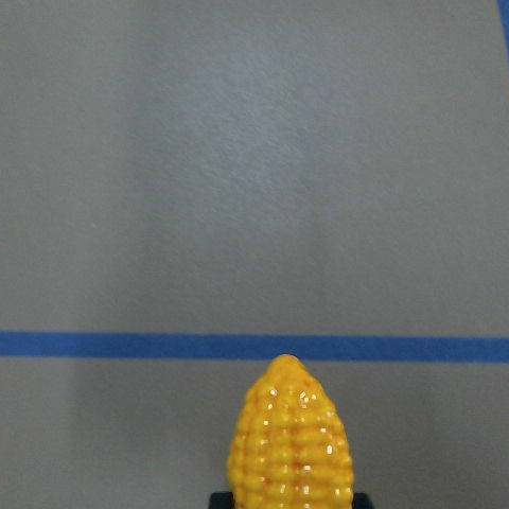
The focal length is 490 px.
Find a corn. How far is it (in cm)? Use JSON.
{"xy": [290, 461], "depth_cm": 13.7}
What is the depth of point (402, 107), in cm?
22.7
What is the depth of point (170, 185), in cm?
21.4
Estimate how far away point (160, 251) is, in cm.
20.6
